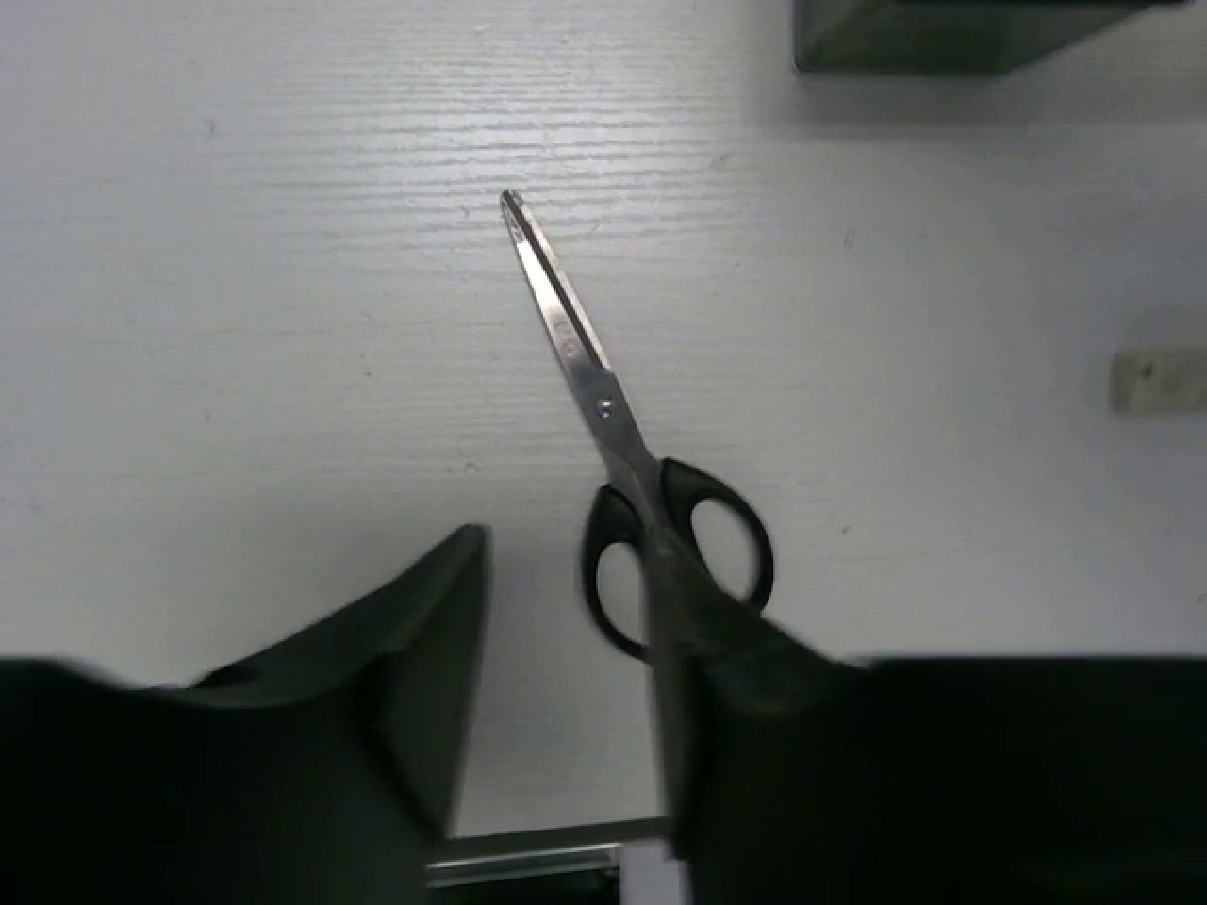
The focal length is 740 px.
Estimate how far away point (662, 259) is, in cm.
23.4
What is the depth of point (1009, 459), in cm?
26.0
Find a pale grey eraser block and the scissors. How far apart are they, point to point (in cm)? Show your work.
Pale grey eraser block: pixel (1155, 381), depth: about 25.1 cm
Scissors: pixel (647, 500), depth: about 24.3 cm
Gap across the image: about 17.9 cm
Depth gap = 25.1 - 24.3 = 0.8 cm
Distance = sqrt(gap across the image^2 + depth gap^2) = sqrt(17.9^2 + 0.8^2) = 17.9 cm
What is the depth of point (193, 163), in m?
0.21
